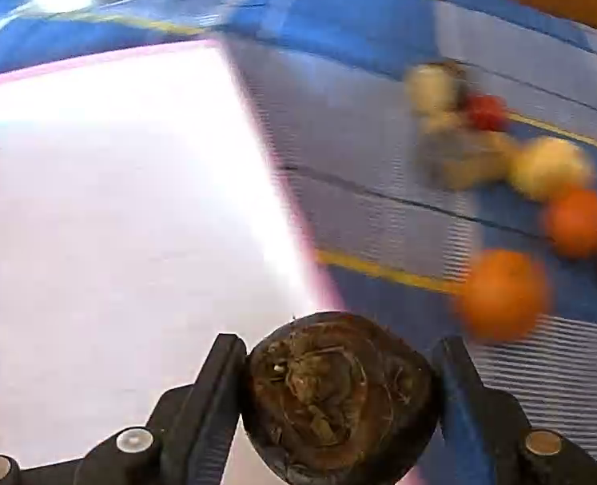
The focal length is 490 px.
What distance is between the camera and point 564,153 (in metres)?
0.23

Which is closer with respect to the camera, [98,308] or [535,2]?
[98,308]

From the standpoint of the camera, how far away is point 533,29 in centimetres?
40.8

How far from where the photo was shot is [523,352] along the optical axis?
0.21 metres

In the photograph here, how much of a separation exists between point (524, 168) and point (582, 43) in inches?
10.89

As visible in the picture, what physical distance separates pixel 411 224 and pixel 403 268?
2.9 centimetres

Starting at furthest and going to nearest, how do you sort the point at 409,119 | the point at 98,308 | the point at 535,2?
the point at 535,2 → the point at 409,119 → the point at 98,308

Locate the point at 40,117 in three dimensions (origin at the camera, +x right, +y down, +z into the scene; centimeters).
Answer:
(-14.7, -6.8, 24.4)

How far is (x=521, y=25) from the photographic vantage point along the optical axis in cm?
40.8

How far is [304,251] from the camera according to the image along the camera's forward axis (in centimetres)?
18.5

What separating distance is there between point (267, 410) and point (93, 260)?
13.3cm

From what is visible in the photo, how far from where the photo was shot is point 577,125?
0.33m

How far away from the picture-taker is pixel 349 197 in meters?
0.25

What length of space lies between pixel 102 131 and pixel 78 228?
6.4 cm

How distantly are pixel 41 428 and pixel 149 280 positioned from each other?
7.7 cm

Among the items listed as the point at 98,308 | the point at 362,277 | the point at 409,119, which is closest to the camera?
the point at 98,308

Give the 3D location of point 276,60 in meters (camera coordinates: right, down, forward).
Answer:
(-0.016, -0.117, 0.301)

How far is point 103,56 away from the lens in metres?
0.24

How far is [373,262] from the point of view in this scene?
22.5 centimetres

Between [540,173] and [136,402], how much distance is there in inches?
9.05

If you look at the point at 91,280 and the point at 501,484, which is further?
the point at 91,280

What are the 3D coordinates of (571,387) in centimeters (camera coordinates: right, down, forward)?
(12.7, 7.1, 20.0)

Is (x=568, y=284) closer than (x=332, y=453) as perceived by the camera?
No
